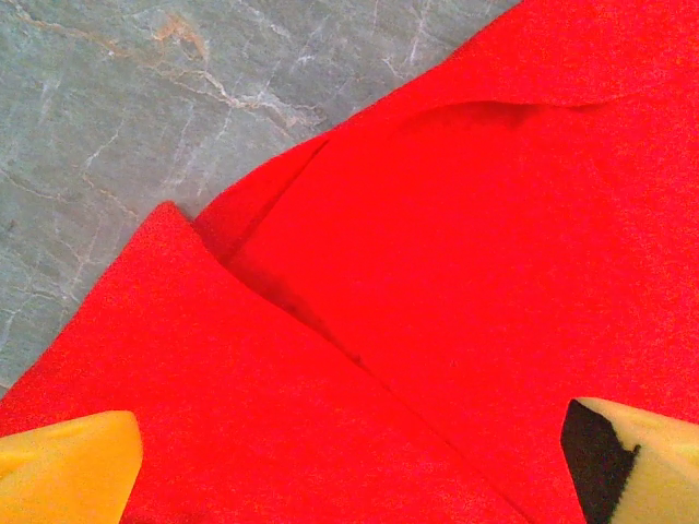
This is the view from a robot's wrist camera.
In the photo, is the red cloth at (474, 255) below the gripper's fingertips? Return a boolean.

False.

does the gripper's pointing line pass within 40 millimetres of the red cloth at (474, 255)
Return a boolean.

False

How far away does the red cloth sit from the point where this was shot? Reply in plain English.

Depth: 175 millimetres.

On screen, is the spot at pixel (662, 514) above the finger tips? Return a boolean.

False.

